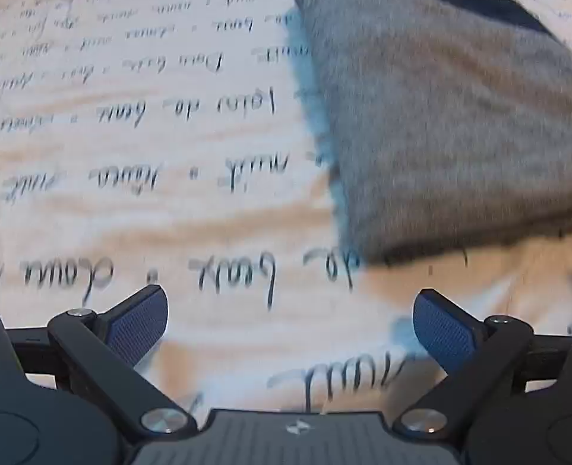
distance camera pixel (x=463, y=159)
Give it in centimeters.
18.4
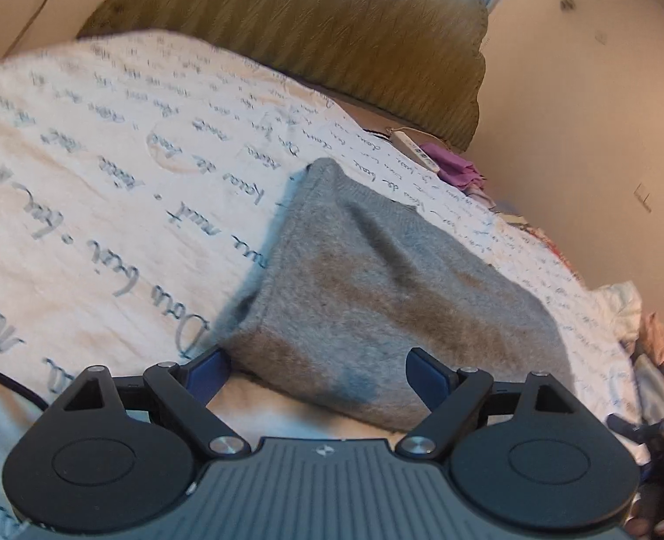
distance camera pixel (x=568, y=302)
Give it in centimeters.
54.9
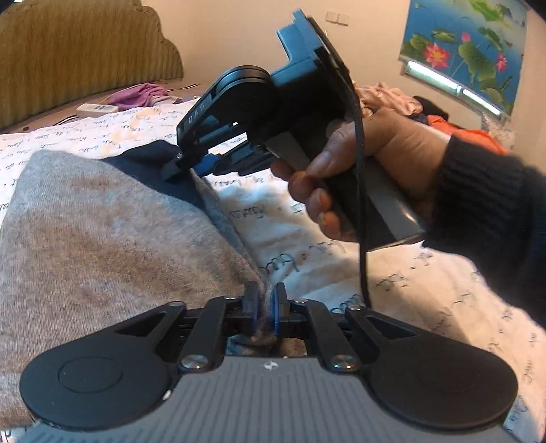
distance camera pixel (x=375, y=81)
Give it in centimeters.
155.6
